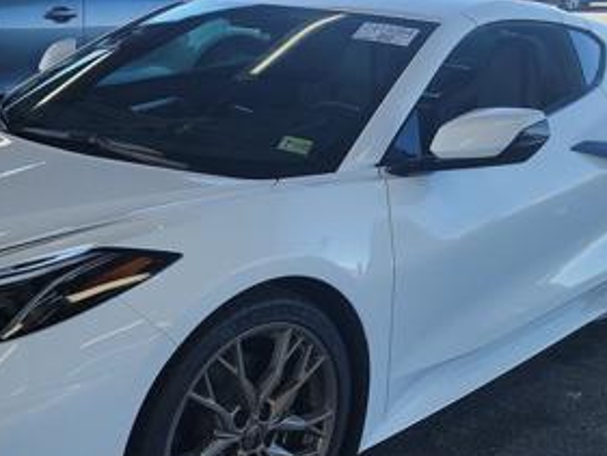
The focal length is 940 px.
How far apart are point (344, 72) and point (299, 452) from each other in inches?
42.2

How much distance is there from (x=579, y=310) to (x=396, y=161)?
1.12m

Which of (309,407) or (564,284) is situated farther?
(564,284)

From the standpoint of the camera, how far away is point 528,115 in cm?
252

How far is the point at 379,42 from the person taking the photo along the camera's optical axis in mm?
2752

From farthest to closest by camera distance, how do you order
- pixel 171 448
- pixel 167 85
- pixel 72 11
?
pixel 72 11, pixel 167 85, pixel 171 448

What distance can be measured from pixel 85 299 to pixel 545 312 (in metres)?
1.69

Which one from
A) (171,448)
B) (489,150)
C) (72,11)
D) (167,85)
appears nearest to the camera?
(171,448)

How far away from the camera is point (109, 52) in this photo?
316cm

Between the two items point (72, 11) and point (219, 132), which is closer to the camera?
point (219, 132)

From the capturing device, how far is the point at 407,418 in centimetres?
259

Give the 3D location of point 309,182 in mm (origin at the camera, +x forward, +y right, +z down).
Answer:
(2291, 14, -109)

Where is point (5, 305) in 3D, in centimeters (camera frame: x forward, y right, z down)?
(178, -58, 15)

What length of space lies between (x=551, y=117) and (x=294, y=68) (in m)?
0.87

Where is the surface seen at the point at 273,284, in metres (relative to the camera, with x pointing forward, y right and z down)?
(2.13, -0.07, 0.13)

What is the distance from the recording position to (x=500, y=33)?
2994 millimetres

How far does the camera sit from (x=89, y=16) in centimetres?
546

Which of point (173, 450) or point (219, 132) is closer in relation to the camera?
point (173, 450)

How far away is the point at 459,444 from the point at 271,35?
1.39 meters

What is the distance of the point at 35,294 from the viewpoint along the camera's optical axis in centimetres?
180

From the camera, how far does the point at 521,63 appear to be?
308cm

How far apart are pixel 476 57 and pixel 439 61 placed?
0.88 feet

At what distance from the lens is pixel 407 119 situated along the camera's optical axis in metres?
2.53
